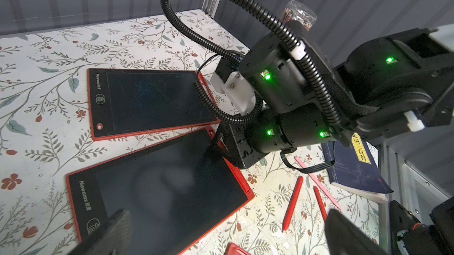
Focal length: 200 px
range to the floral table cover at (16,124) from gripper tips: 32.0 cm
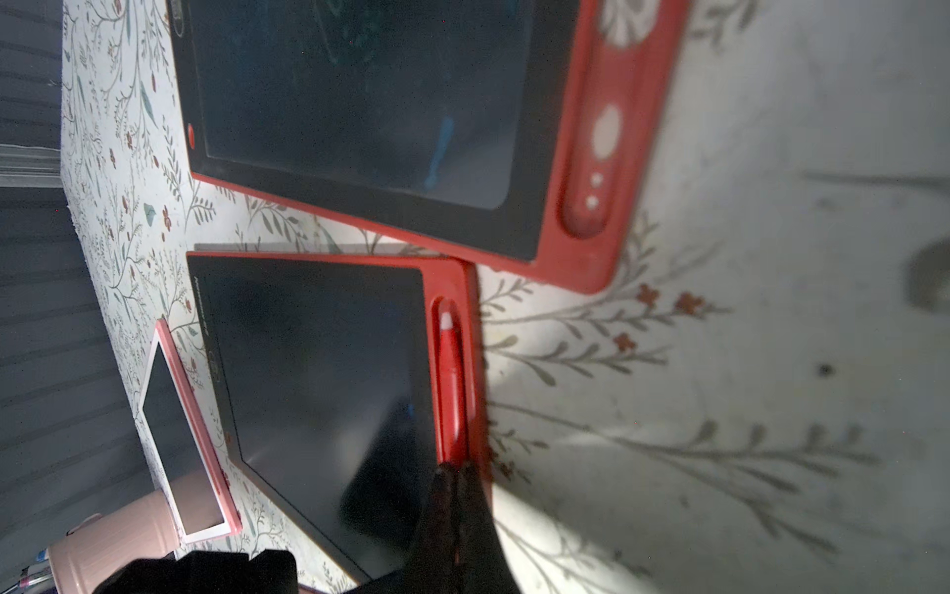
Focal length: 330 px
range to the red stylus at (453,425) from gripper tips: 1.6 cm
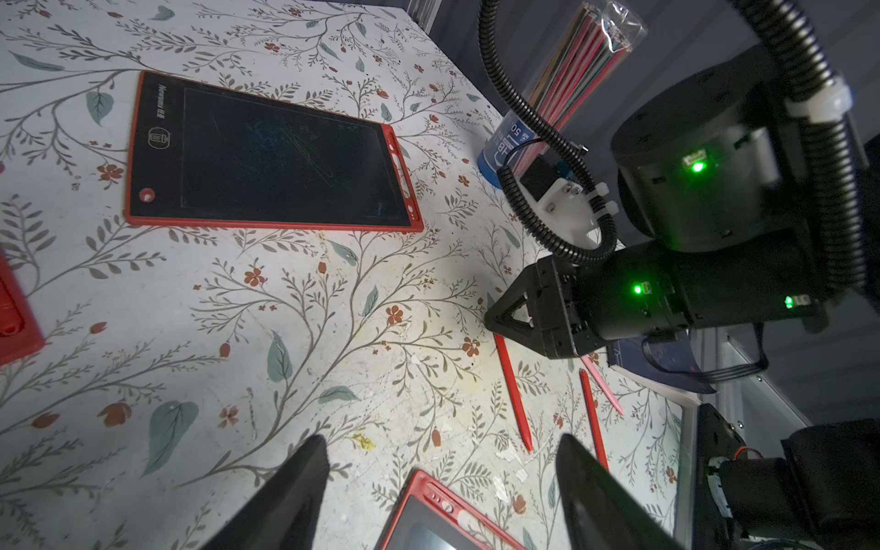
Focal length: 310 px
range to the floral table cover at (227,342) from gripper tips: 16.6 cm
